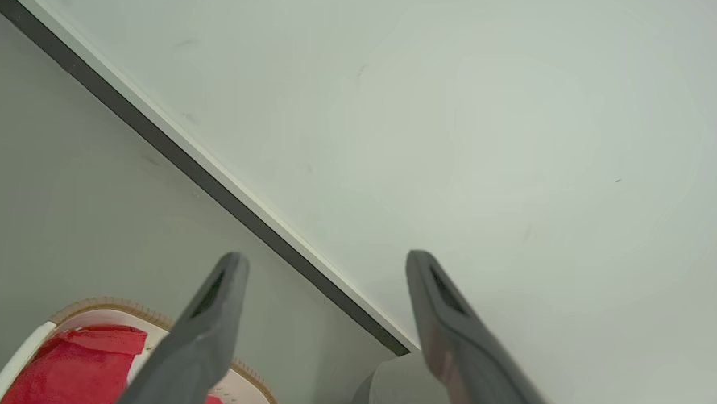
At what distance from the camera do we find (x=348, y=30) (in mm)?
577

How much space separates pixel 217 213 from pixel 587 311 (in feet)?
2.651

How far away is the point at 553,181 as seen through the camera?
2.296 feet

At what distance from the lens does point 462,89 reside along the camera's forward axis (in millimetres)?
620

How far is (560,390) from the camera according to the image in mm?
1052

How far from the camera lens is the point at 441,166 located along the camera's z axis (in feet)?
2.275

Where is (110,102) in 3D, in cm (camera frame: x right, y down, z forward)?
(-42.5, -17.2, 64.2)

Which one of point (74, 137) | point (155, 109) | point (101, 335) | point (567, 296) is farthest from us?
point (567, 296)

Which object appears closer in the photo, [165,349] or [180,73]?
[165,349]

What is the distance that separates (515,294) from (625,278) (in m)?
0.205

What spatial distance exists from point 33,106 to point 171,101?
200 millimetres

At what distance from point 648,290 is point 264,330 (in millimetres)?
773

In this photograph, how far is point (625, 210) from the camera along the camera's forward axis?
724 millimetres

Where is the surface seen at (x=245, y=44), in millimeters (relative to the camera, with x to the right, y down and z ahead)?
(-171, -237, 592)

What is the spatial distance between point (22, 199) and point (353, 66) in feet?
1.615

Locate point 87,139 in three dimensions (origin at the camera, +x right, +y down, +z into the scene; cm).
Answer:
(-43.1, -10.2, 58.7)

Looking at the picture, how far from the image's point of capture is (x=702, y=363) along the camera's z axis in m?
0.948

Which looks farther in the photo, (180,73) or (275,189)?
(275,189)

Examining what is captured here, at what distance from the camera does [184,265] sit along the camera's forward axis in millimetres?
621

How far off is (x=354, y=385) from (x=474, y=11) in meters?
0.717

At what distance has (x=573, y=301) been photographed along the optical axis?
860 mm

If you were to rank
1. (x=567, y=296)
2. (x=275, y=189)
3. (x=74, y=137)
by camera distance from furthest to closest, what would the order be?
1. (x=567, y=296)
2. (x=275, y=189)
3. (x=74, y=137)

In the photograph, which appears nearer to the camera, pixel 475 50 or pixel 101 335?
pixel 101 335
